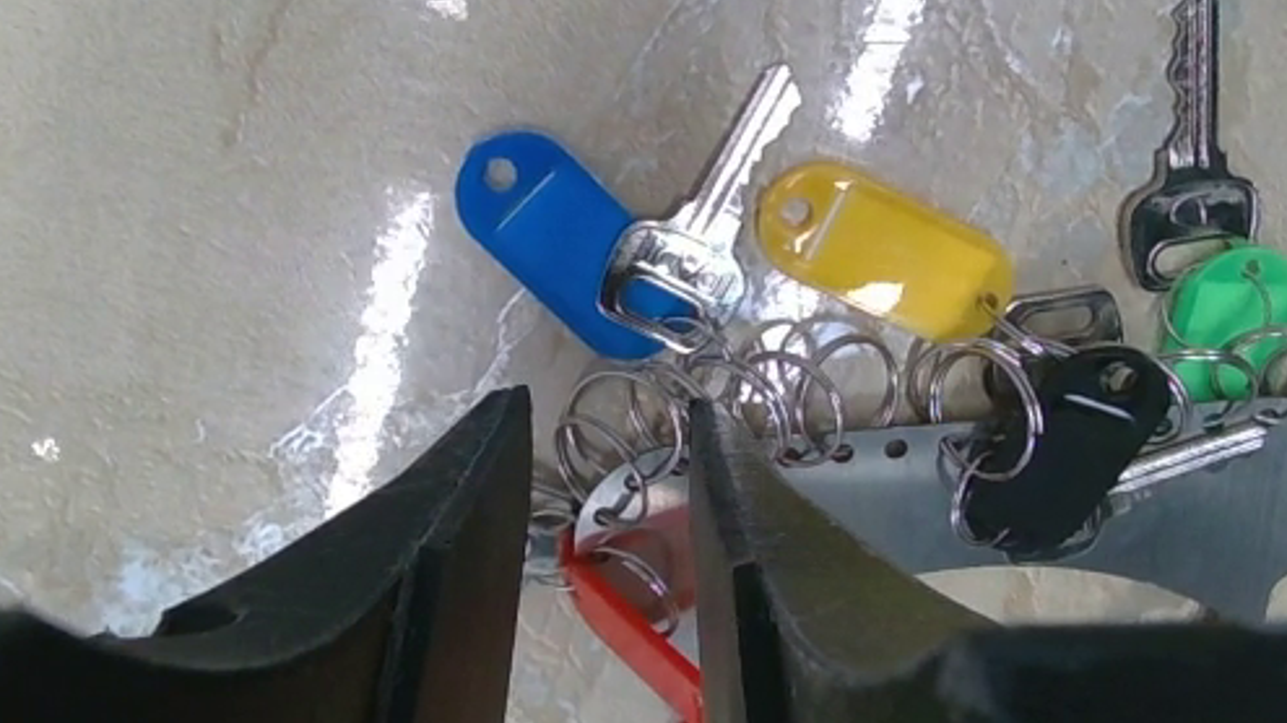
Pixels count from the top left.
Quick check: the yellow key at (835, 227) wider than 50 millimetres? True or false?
False
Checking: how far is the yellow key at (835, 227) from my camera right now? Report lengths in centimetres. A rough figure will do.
18
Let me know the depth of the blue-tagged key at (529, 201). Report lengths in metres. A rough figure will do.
0.17
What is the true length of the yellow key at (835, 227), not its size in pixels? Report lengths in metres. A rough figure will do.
0.05
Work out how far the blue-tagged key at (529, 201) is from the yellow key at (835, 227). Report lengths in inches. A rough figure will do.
2
